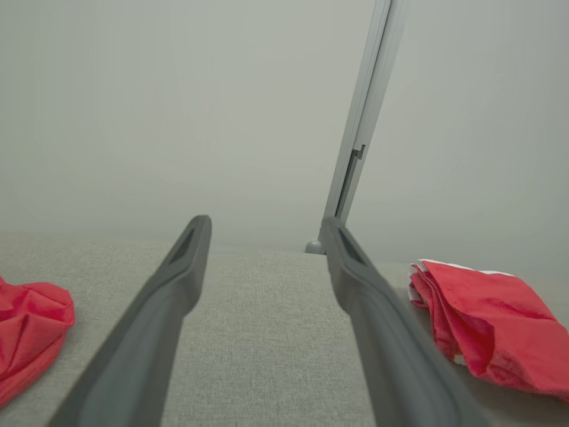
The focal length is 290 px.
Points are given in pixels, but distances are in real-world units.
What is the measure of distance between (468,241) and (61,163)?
41.08 inches

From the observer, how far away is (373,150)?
0.681 m

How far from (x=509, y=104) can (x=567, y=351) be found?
24.30 inches

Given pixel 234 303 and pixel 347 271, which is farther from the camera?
pixel 234 303

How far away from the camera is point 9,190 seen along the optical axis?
24.74 inches

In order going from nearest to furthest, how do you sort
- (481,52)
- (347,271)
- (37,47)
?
(347,271) → (37,47) → (481,52)

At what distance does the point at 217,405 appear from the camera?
0.694ft

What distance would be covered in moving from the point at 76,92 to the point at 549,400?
853 millimetres

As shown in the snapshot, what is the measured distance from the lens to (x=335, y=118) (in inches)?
25.05

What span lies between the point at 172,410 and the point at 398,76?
2.247 feet

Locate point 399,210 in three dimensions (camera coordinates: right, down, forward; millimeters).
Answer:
(295, -8, 749)

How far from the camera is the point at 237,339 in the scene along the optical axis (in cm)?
26.9

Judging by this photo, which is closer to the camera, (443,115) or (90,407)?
(90,407)

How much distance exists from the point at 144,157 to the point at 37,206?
0.298 meters

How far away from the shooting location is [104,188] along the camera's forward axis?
2.133ft

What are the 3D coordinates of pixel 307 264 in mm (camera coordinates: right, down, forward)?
(33, 75, 426)

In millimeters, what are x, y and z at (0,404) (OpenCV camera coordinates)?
(-187, 126, 173)

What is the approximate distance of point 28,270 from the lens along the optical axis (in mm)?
312

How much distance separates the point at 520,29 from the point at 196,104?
2.342 ft

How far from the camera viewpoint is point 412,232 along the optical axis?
78.0cm

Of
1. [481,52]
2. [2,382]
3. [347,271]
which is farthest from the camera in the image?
[481,52]

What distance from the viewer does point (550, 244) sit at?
2.730 ft

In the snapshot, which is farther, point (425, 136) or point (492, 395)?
point (425, 136)
